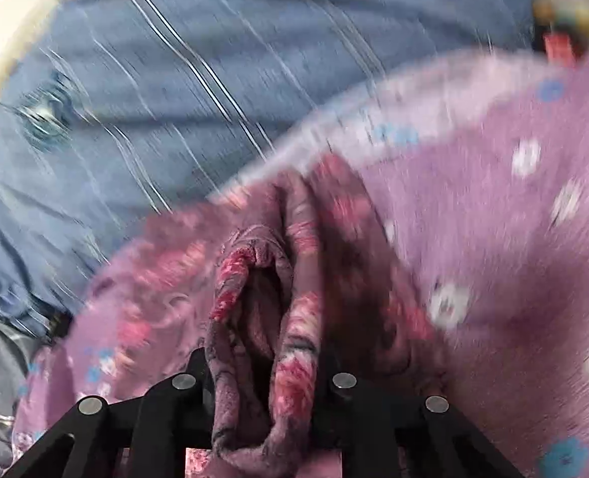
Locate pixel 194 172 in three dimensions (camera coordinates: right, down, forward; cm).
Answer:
(-12.0, -8.1, 35.5)

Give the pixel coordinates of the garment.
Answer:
(269, 350)

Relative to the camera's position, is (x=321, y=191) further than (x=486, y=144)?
Yes

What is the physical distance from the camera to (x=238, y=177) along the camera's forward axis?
354mm

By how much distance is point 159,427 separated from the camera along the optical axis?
6.0cm

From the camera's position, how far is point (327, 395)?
0.267 ft

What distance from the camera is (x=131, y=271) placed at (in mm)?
362

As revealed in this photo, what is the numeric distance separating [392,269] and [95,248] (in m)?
0.430

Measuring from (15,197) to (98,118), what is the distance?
0.262 m

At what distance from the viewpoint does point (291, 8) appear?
267mm

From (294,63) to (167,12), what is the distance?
0.561 ft

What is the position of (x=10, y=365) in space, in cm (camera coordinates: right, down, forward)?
(-55.5, 25.9, 37.9)

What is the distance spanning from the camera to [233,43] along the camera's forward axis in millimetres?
288

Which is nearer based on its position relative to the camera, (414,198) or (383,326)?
(383,326)

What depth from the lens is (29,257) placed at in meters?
0.431

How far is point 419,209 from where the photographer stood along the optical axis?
0.199m

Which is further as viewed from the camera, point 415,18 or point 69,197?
point 69,197

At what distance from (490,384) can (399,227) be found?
116 millimetres
